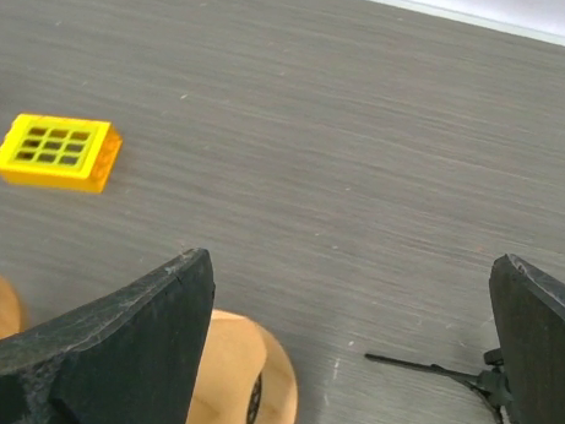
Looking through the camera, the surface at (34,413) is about 2.9 in away.
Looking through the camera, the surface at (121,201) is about 21.6 in away.
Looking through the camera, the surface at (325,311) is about 18.6 in away.
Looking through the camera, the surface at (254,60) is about 24.3 in away.
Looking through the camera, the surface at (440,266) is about 18.8 in away.
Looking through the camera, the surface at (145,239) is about 20.7 in away.
